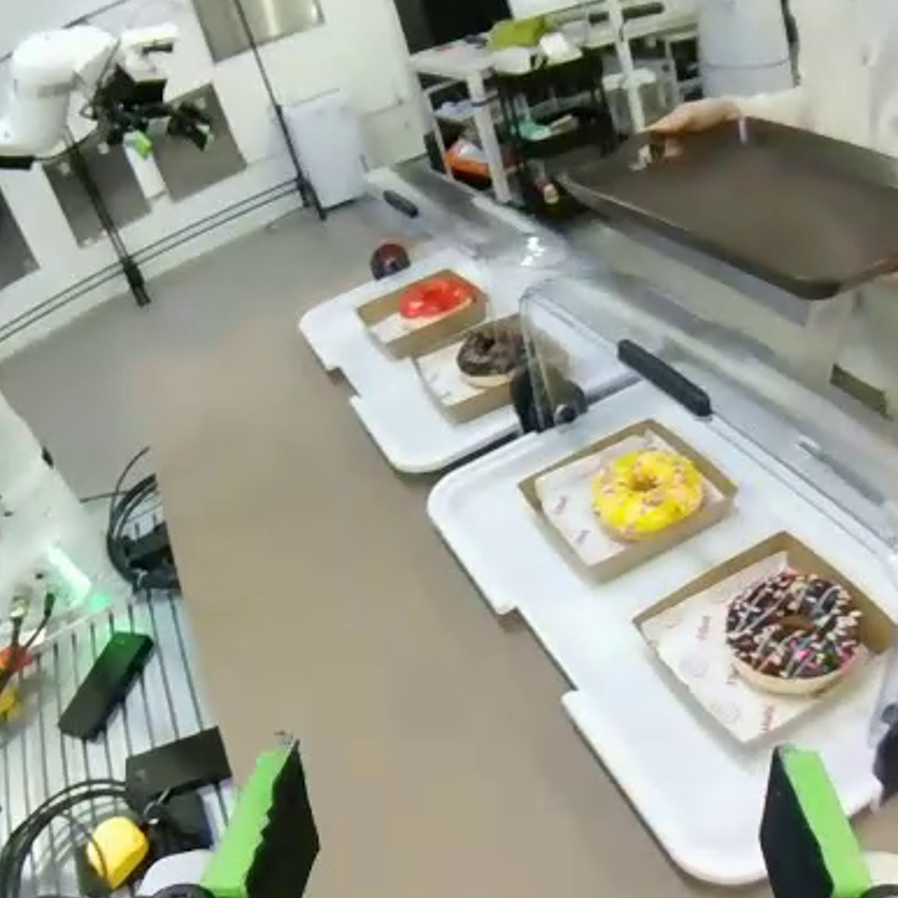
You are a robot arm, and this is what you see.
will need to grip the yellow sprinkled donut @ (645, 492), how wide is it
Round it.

Somewhere near 9 cm.

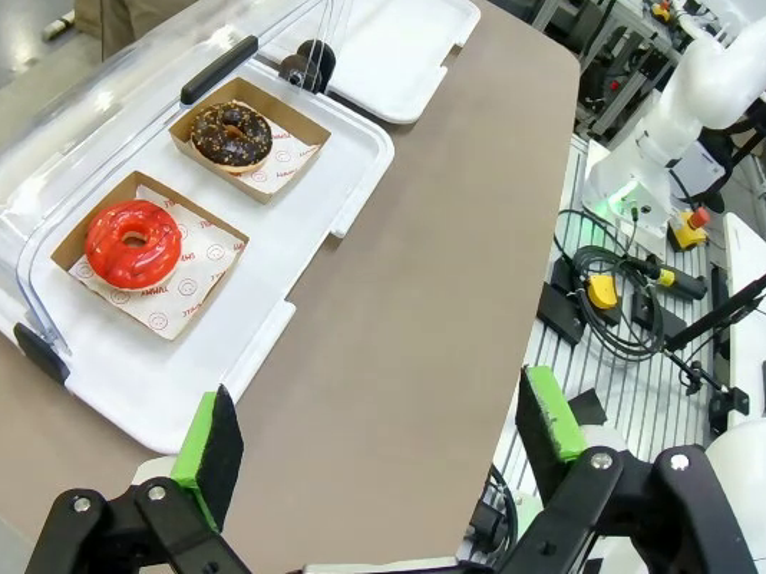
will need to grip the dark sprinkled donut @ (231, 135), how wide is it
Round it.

Somewhere near 9 cm.

